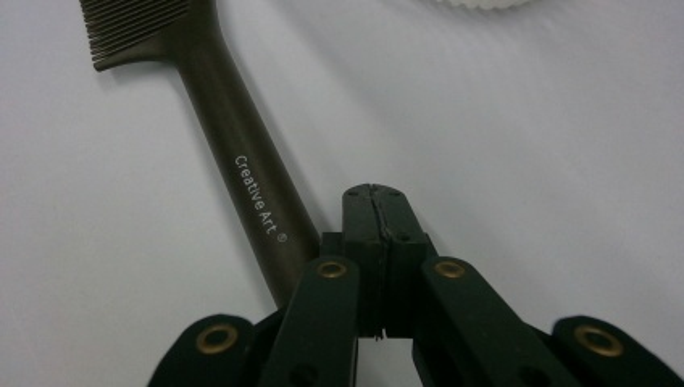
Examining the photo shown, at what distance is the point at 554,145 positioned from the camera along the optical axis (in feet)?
0.42

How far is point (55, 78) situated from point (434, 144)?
0.464ft

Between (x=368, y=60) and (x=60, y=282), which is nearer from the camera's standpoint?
(x=60, y=282)

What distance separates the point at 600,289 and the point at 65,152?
0.608ft

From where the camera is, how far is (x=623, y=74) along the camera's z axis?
0.14m

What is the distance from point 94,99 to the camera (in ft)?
0.41

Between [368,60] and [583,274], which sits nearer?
[583,274]

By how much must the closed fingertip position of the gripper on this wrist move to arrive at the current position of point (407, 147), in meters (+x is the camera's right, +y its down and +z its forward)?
(0.015, -0.023, 0.013)

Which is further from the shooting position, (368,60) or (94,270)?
(368,60)

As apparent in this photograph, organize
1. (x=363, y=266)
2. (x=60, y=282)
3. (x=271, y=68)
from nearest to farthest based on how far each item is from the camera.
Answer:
(x=363, y=266)
(x=60, y=282)
(x=271, y=68)

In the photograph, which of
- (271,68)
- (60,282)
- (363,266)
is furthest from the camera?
(271,68)

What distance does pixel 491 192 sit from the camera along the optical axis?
122 mm

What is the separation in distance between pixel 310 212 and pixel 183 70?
0.07m

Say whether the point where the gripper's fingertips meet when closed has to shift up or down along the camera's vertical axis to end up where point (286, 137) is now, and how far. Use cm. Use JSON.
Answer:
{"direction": "up", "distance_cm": 2.6}

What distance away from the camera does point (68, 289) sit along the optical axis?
0.349ft

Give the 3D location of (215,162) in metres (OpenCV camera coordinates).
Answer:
(-0.041, -0.010, 0.115)

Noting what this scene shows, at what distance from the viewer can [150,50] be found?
123 mm

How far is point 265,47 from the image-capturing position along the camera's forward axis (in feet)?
0.45

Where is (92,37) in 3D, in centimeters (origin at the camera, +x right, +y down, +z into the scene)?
(-9.0, -5.6, 12.6)

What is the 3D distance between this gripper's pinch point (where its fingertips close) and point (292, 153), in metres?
0.04

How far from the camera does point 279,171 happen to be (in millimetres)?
94

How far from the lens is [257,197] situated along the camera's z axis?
0.09 meters

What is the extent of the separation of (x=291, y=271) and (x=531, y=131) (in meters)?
0.10

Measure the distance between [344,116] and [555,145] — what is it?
3.10 inches

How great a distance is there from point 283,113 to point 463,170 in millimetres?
68

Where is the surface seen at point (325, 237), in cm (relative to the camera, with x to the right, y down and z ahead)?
(-0.4, 1.1, 8.4)

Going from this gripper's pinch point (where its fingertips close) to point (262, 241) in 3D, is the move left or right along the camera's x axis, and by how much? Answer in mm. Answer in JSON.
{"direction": "left", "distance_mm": 29}
